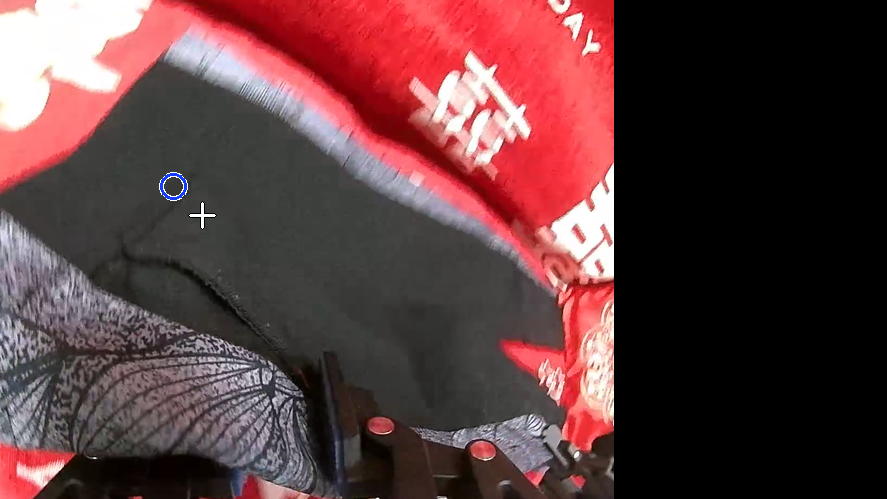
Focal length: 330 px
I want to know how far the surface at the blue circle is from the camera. 0.207 m
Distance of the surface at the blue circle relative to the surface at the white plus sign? 0.029 m
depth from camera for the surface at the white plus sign 0.211 m
